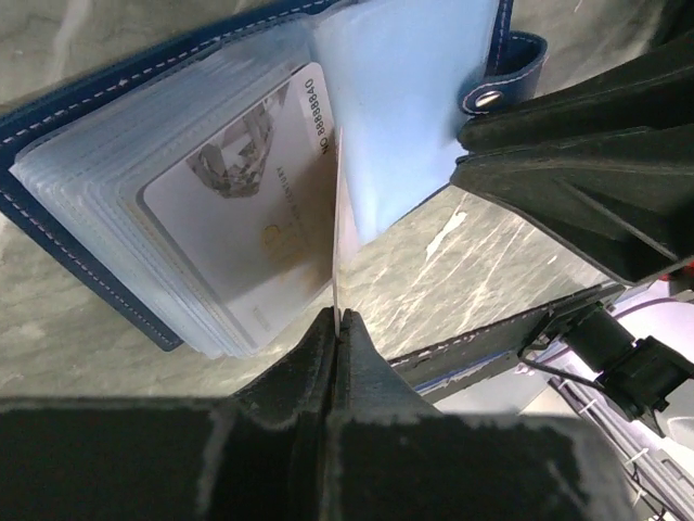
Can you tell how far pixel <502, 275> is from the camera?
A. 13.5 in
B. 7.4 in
A
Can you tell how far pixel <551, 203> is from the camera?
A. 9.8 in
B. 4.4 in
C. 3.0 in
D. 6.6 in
D
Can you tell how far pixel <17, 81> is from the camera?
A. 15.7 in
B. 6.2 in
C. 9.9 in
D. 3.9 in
D
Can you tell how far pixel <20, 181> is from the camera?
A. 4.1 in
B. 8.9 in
A
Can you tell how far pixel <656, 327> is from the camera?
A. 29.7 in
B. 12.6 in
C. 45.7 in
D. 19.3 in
A
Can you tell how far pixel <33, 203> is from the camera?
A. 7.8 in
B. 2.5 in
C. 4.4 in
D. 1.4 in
C
